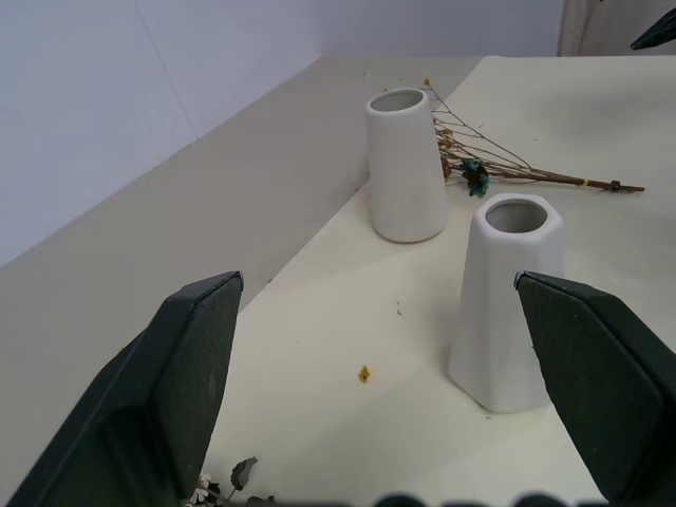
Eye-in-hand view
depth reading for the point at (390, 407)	303 mm
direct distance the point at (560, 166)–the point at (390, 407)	344 mm
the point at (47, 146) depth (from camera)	559 mm
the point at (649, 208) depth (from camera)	393 mm
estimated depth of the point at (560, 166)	468 mm
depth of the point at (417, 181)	385 mm
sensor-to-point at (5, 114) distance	514 mm
